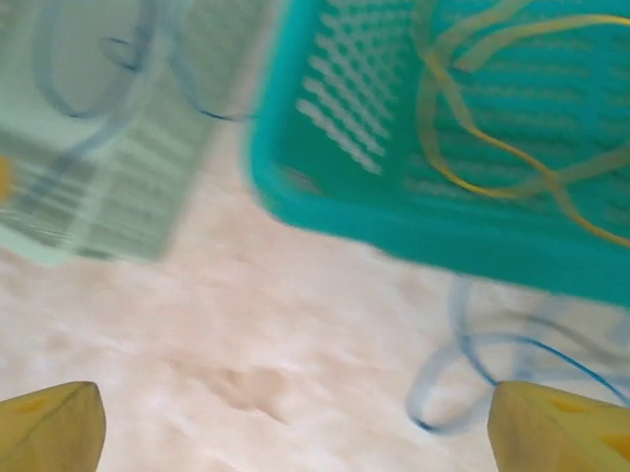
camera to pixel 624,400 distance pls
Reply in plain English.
About 226 mm.
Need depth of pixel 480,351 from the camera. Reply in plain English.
248 mm, roughly.
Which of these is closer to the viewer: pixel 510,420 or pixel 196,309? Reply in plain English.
Pretty sure it's pixel 510,420.
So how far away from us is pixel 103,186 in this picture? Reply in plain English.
Approximately 238 mm.
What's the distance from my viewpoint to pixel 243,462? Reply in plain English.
I'd say 270 mm.
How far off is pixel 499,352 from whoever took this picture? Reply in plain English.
Around 245 mm.
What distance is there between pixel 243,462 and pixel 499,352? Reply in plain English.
Estimated: 149 mm.
